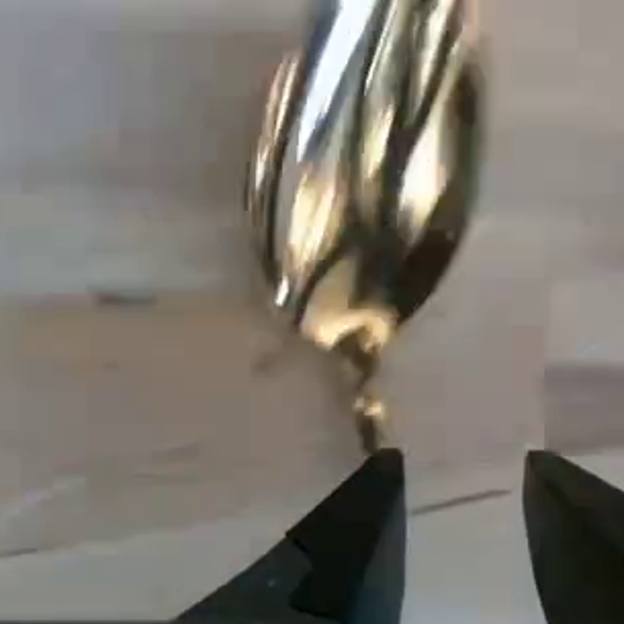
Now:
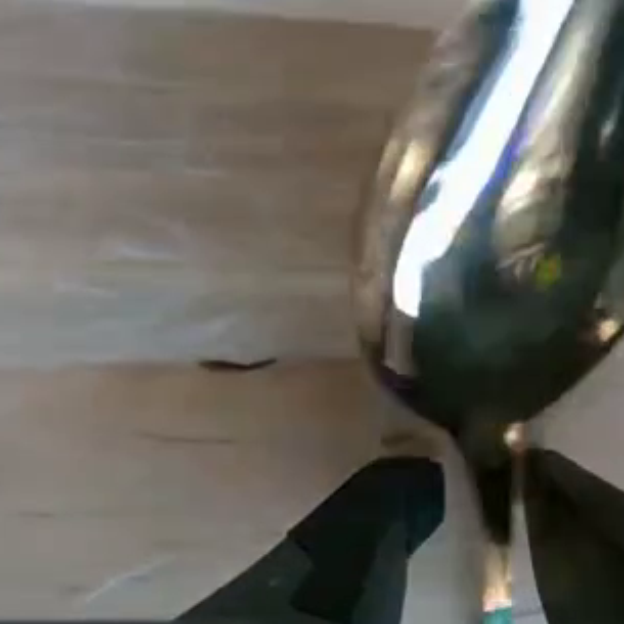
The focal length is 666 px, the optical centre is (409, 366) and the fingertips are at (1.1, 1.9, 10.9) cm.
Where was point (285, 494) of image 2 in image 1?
[173, 411]
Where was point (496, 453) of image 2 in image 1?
[359, 370]
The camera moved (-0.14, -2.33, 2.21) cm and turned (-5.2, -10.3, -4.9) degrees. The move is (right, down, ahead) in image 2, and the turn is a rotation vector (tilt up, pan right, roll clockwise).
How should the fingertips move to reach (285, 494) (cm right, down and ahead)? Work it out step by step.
Match in image 1: (173, 411)
Lens distortion: small
With the camera's turn undone = (173, 411) rotated by (5.2, 10.3, 4.9) degrees = (301, 335)
Disparity in y = 335 - 494 = -159 px
Pixels from centre = 335 - 366 = -31 px
Depth = (focal length * move down - pixels from centre * move ahead) / disparity = (666 * (-2.33) - (-31) * 2.21) / (-159) = (-1551.78 - (-68.51)) / (-159) = -1483.27 / (-159) = 9.3 cm
Right of the camera = (x - centre x) * depth / focal length = (285 - 409) * 9.3 / 666 = -1.7 cm
Down from the camera = (y - centre y) * depth / focal length = (494 - 366) * 9.3 / 666 = 1.8 cm
From the fingertips = (right, down, depth) - fingertips = (-1.7, 1.8, 9.3) - (1.1, 1.9, 10.9) = (-2.8, -0.1, -1.6) cm
Between the fingers? maybe
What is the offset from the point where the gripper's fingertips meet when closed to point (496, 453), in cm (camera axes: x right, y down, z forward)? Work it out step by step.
Match in image 1: (359, 370)
Lens distortion: small
With the camera's turn undone = (359, 370) rotated by (5.2, 10.3, 4.9) degrees = (481, 310)
Disparity in y = 310 - 453 = -143 px
Pixels from centre = 310 - 366 = -56 px
Depth = (focal length * move down - pixels from centre * move ahead) / disparity = (666 * (-2.33) - (-56) * 2.21) / (-143) = (-1551.78 - (-123.76)) / (-143) = -1428.02 / (-143) = 10.0 cm
Right of the camera = (x - centre x) * depth / focal length = (496 - 409) * 10.0 / 666 = 1.3 cm
Down from the camera = (y - centre y) * depth / focal length = (453 - 366) * 10.0 / 666 = 1.3 cm
From the fingertips = (right, down, depth) - fingertips = (1.3, 1.3, 10.0) - (1.1, 1.9, 10.9) = (0.2, -0.6, -0.9) cm
Between the fingers? yes
